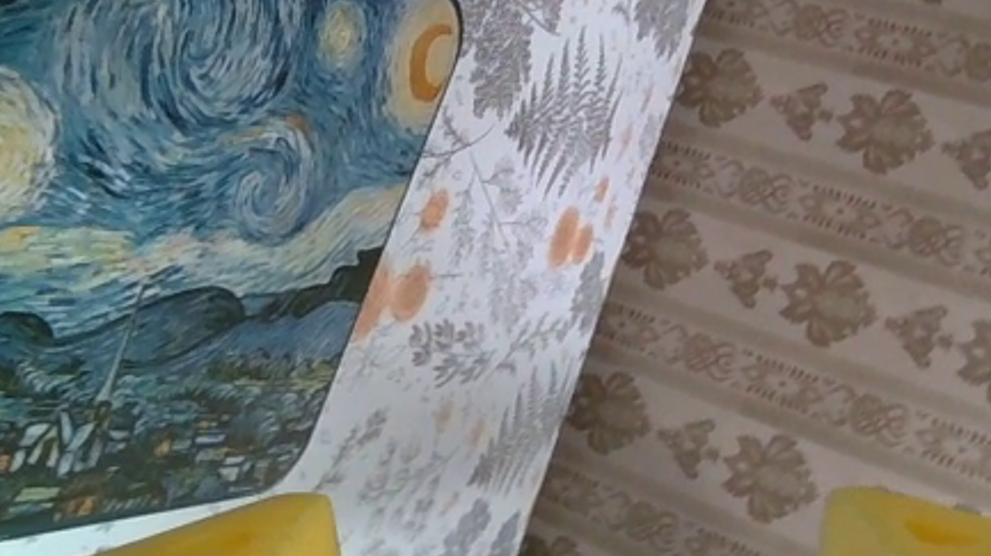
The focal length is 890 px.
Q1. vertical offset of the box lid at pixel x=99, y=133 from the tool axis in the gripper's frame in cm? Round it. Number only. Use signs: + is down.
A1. -2

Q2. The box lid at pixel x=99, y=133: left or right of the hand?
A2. left

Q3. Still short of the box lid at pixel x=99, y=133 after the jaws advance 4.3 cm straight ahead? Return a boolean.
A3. True

